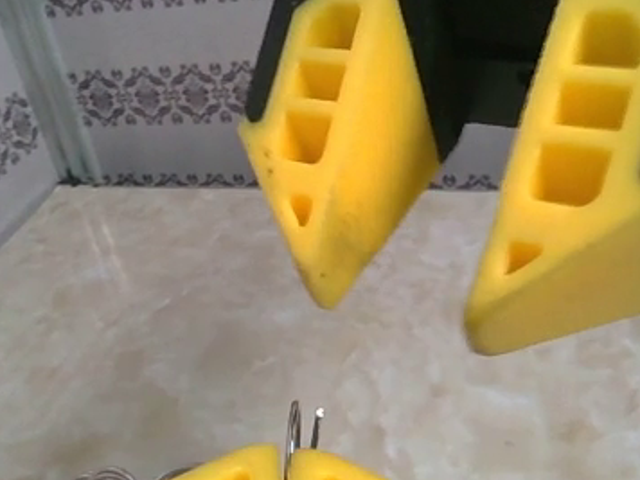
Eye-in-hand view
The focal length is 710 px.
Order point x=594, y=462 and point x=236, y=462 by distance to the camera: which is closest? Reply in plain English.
Going with point x=236, y=462.
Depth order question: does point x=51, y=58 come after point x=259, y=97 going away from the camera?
Yes.
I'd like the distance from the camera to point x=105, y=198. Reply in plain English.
The depth is 75.3 cm.
